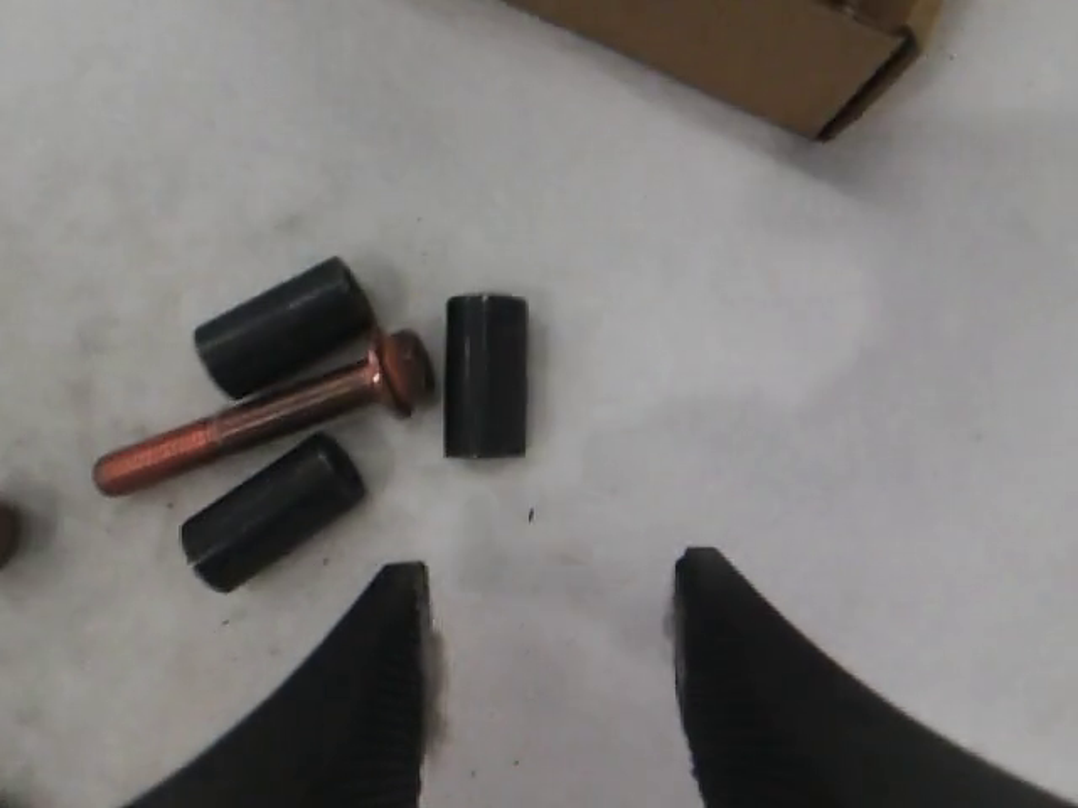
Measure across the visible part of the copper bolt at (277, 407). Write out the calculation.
Real size ≈ 6.2 cm
Edges: (103, 456), (429, 366)
Apparent size = √((429 − 103)² + (456 − 366)²) = 338 px
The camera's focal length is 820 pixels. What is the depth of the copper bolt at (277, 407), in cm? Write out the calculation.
Depth = focal length × real size ÷ apparent size = 820 × 6.2 ÷ 338 = 15.0 cm
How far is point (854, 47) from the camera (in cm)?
13.2
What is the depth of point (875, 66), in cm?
13.4
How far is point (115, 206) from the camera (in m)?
0.166
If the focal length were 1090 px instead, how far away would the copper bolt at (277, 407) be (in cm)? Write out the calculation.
Depth = focal length × real size ÷ apparent size = 1090 × 6.2 ÷ 338 = 20.0 cm
